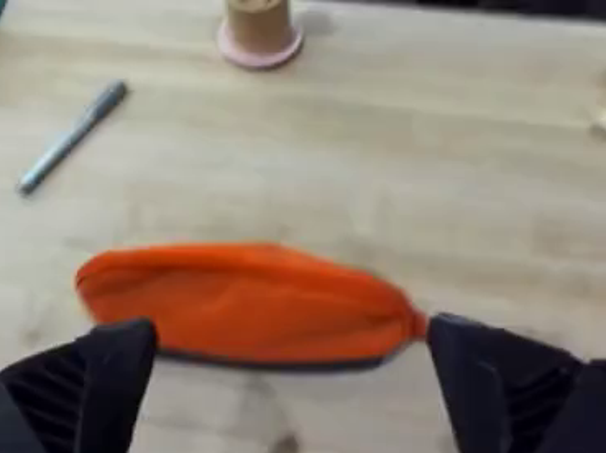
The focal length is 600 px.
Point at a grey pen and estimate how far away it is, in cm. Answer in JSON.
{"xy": [107, 100], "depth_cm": 54.7}
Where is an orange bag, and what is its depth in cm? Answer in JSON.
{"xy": [250, 304], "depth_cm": 38.6}
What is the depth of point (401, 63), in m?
0.570
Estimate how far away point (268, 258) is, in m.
0.381
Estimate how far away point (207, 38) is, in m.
0.591
